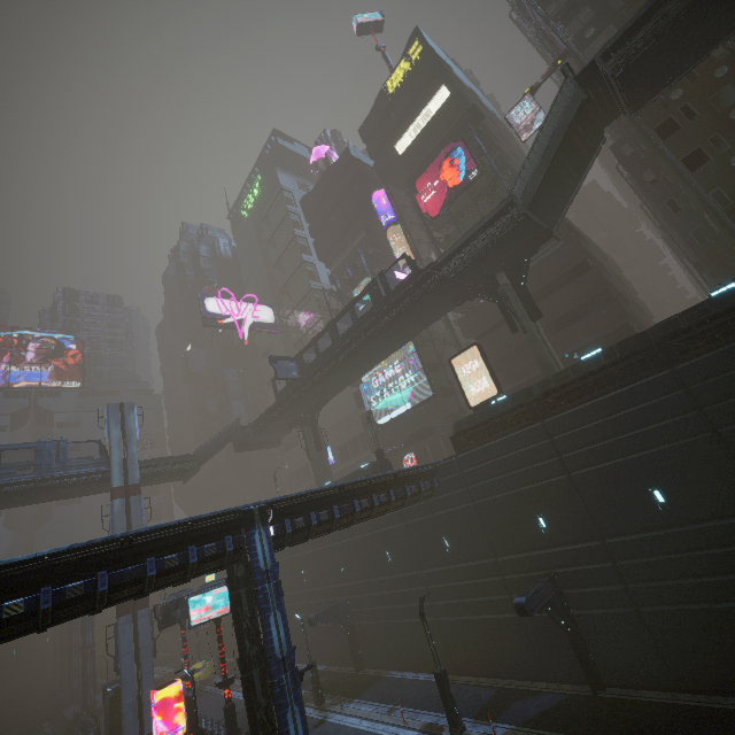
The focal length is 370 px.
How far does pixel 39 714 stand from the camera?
168ft

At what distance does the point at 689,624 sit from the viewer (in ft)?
48.9

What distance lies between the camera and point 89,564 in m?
11.4

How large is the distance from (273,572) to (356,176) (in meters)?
47.2

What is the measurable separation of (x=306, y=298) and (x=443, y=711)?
184 feet

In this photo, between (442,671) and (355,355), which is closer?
(442,671)

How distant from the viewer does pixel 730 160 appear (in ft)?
70.8

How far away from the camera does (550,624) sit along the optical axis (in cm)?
1873

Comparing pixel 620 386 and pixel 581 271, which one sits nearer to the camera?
pixel 620 386

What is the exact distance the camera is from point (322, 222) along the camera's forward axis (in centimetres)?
5288

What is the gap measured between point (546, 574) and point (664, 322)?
13.4 meters

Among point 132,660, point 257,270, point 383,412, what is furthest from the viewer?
point 257,270

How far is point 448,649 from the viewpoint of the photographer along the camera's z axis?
76.6 ft

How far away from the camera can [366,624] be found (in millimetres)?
28297

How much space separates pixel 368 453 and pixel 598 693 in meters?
35.6

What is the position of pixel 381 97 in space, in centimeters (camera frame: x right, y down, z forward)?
(175, -3293, 4475)

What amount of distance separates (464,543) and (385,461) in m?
9.28

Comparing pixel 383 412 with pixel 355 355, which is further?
pixel 383 412

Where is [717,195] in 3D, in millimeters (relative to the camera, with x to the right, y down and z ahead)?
(21068, -10344, 22141)

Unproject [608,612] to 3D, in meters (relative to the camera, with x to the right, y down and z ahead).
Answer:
(11.10, 11.31, 16.95)

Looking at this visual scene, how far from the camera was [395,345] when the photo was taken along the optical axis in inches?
1302

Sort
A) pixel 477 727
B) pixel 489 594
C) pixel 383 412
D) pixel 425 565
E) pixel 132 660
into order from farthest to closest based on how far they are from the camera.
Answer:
pixel 383 412 > pixel 132 660 > pixel 425 565 > pixel 489 594 > pixel 477 727

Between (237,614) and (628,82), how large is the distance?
32019 mm
